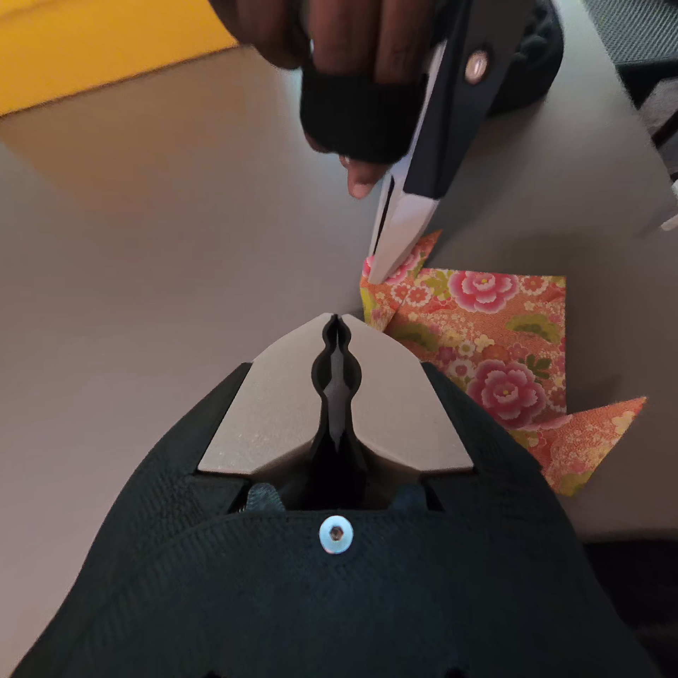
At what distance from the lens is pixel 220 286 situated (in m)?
0.18

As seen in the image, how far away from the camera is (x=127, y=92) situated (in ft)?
0.80

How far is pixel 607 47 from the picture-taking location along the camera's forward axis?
230mm

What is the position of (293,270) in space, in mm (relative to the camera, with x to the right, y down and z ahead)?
(-27, -42, 172)

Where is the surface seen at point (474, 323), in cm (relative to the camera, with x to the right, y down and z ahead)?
(7.0, -0.8, 14.7)

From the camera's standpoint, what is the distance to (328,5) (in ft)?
0.25

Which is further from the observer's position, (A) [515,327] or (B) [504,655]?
(A) [515,327]

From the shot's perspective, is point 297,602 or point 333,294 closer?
point 297,602

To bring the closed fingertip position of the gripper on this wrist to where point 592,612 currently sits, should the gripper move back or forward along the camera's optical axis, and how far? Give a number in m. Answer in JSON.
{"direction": "back", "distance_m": 0.100}

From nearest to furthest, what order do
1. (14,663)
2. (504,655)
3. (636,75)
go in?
(504,655) < (14,663) < (636,75)

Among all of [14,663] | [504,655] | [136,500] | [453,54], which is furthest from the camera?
[14,663]

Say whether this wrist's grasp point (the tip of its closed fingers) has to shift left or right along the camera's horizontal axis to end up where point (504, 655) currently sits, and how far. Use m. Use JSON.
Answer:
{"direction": "right", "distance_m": 0.022}

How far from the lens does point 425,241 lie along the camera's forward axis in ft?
0.53

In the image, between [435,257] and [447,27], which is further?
[435,257]

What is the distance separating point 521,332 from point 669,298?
2.83 inches

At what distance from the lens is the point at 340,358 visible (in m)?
0.15

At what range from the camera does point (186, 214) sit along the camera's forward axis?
19.6 centimetres

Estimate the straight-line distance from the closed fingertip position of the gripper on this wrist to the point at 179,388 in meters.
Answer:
0.10

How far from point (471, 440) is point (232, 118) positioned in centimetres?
26.8

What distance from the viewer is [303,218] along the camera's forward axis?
0.18m

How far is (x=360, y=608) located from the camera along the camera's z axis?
0.136 feet

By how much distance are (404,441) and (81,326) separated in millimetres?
213

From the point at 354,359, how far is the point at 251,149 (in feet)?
0.63

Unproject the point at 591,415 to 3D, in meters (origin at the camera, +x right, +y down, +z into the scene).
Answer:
(0.111, 0.033, 0.125)

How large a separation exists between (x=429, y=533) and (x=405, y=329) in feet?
0.36

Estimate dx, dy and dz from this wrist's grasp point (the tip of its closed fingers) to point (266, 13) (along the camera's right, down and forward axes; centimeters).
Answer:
(-2.1, -8.6, -6.0)

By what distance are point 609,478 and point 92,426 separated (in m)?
0.26
